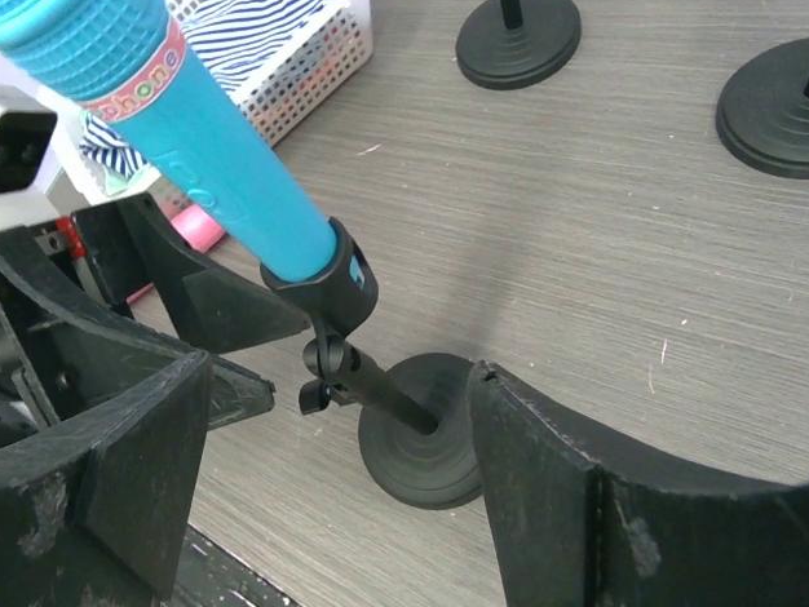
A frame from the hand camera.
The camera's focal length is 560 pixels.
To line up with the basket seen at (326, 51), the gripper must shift left.
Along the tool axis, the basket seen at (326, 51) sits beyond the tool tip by 43.2 cm.
